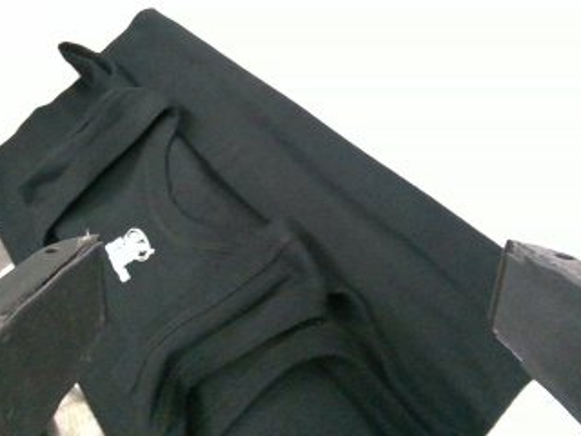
the point at column 478, row 124 depth: 8.9 inches
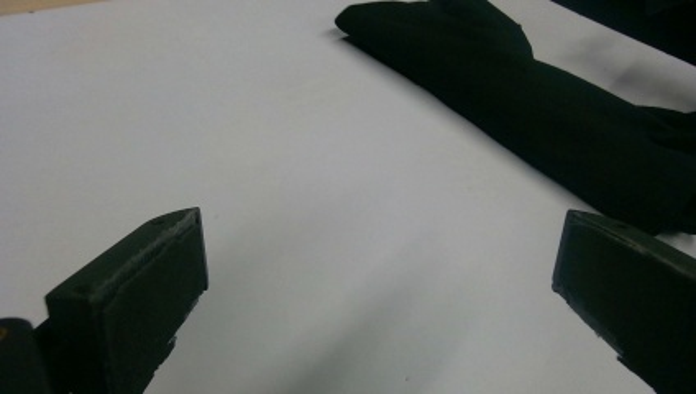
the point at column 468, row 40 depth: 12.8 inches
